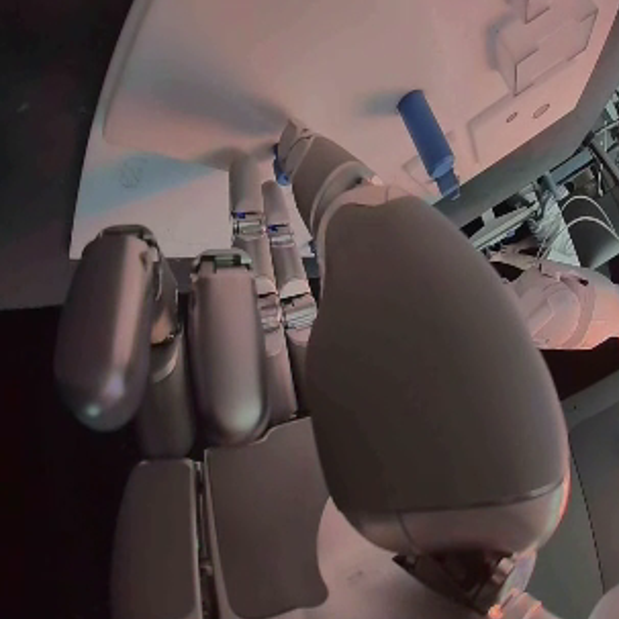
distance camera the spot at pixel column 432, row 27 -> The spot at pixel column 432, row 27 lies at roughly 8.9 cm from the camera.
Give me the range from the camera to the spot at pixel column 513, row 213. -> Measured from the camera, the spot at pixel column 513, row 213 is 126.6 cm away.
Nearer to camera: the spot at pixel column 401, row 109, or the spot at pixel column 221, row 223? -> Looking at the spot at pixel column 401, row 109 and the spot at pixel column 221, row 223, what sits nearer the lens is the spot at pixel column 401, row 109.
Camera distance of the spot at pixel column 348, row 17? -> The spot at pixel column 348, row 17 sits 7.6 cm from the camera.
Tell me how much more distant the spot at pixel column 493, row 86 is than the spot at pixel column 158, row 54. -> In this image, the spot at pixel column 493, row 86 is behind the spot at pixel column 158, row 54 by roughly 8.0 cm.
